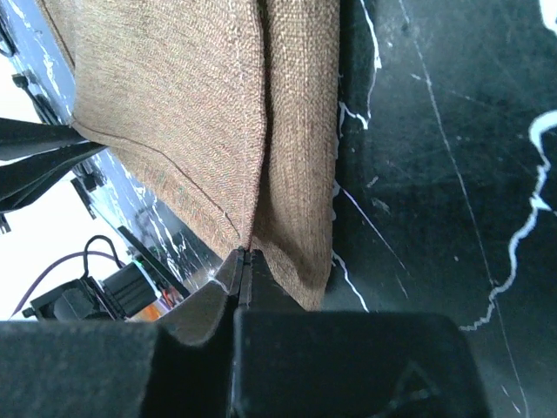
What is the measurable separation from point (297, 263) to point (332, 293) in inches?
1.07

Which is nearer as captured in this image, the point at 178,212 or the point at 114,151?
the point at 178,212

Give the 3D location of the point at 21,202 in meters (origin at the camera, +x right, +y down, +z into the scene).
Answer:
(-0.180, -0.005, 0.256)

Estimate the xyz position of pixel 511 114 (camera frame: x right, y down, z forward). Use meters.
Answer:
(0.043, -0.018, 0.071)

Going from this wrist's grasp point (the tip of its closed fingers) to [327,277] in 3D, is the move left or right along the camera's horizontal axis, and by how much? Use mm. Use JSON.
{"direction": "right", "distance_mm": 33}

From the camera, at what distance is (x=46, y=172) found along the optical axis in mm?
235

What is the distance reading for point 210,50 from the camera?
11.6 centimetres

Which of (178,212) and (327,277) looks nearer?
(327,277)

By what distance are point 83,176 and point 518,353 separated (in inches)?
20.22

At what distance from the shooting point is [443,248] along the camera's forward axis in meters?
0.10

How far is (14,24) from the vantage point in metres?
0.36

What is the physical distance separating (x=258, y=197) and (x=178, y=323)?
0.07m

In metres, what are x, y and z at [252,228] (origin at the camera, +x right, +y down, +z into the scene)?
(-0.010, 0.008, 0.149)

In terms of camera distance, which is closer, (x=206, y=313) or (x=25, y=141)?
(x=206, y=313)

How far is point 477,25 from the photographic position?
0.223ft

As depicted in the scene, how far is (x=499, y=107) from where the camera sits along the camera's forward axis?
72 millimetres

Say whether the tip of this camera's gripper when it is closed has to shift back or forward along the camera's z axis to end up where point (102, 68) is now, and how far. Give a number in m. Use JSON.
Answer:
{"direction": "forward", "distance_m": 0.033}

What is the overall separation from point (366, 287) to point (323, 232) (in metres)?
0.03

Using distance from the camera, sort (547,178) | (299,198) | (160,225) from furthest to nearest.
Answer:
(160,225), (299,198), (547,178)

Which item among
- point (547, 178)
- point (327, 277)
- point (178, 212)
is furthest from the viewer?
point (178, 212)

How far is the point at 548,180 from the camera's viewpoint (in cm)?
7.3

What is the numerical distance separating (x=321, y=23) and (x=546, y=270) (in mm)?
73

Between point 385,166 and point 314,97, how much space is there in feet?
0.09

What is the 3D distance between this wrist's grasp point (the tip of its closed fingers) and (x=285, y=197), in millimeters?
38

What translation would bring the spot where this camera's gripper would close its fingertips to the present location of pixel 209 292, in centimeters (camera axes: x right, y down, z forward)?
(-0.4, 0.2, -5.2)

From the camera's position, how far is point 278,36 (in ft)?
0.29

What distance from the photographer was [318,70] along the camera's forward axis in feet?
0.30
